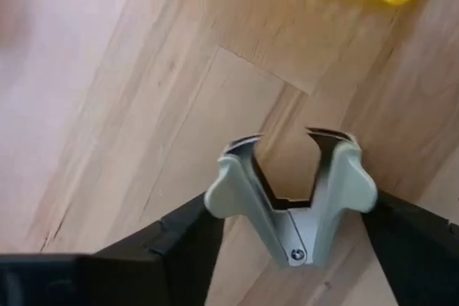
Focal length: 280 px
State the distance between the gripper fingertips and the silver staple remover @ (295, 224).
0.010 m
